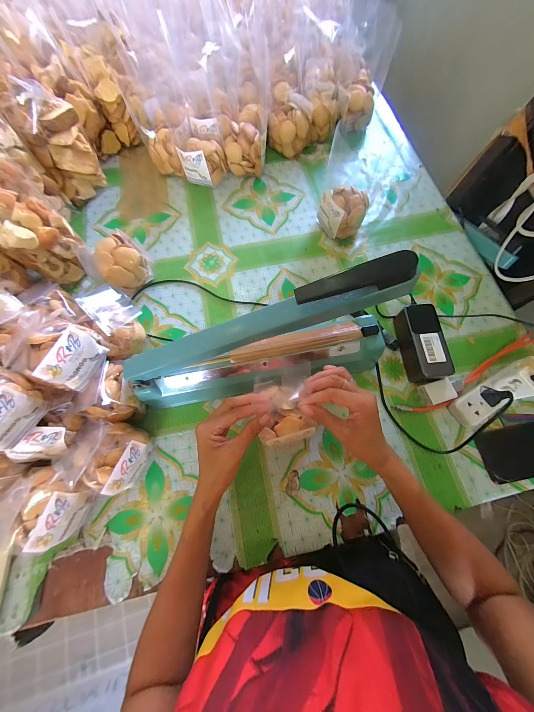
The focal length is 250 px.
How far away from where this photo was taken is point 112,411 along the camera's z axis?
367 millimetres

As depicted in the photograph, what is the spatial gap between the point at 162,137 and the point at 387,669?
2.688 feet

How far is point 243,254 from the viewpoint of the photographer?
53.0 cm

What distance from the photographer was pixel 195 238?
1.780 ft

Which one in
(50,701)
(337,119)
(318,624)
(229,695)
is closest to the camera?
(229,695)

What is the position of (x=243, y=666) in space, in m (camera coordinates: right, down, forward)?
(-0.018, 0.238, 0.191)

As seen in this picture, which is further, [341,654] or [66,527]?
[66,527]

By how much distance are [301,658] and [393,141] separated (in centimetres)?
91.6

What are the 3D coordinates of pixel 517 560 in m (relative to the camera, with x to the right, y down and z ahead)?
(0.831, 0.677, 0.825)

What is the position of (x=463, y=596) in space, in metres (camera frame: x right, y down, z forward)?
(0.231, 0.282, 0.292)

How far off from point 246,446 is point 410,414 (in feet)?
0.957

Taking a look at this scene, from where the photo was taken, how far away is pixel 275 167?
0.602m

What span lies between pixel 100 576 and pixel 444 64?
1.922 m

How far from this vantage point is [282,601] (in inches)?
9.72

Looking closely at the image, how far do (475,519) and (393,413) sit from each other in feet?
2.698

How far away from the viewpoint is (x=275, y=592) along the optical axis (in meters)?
0.257

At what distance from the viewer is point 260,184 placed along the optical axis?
23.11 inches

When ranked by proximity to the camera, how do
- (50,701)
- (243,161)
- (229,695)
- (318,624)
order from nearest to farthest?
(229,695), (318,624), (243,161), (50,701)

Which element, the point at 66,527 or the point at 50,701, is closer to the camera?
the point at 66,527

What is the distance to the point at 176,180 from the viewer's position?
0.590 m

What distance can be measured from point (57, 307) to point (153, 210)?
0.307m

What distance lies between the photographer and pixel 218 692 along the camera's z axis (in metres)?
0.182

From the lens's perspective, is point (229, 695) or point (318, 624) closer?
point (229, 695)
